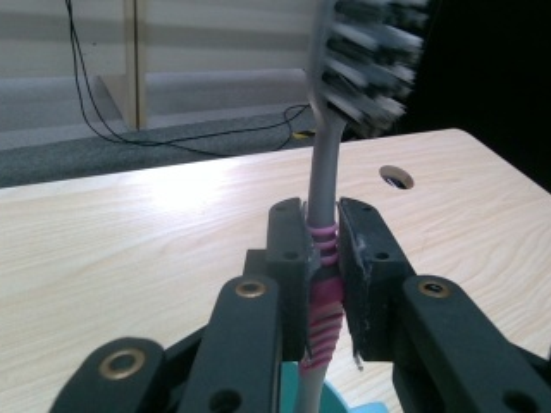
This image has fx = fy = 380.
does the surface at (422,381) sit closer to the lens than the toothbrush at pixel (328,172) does yes
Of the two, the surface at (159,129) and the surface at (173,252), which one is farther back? surface at (159,129)
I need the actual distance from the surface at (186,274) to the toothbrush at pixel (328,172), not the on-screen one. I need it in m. 0.251
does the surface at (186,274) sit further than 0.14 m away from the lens yes
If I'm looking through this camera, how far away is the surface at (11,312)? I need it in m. 0.263
